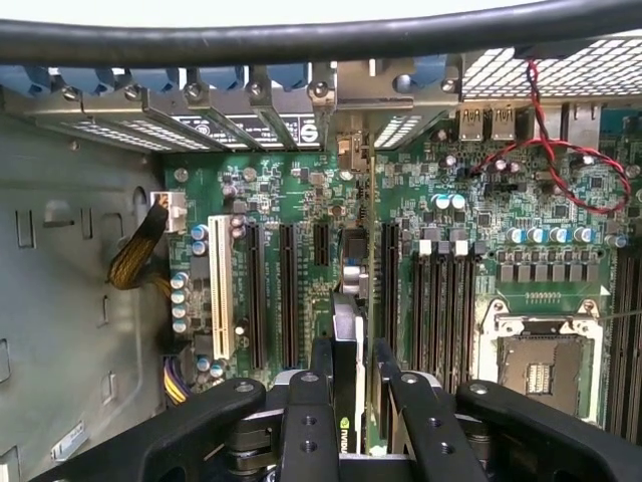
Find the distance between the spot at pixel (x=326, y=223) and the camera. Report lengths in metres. Approximately 0.239 m
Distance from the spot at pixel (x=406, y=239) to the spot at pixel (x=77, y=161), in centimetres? Approximately 17.5 cm
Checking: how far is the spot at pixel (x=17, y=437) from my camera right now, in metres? Approximately 0.136 m
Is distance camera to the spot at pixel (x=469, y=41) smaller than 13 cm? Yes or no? Yes
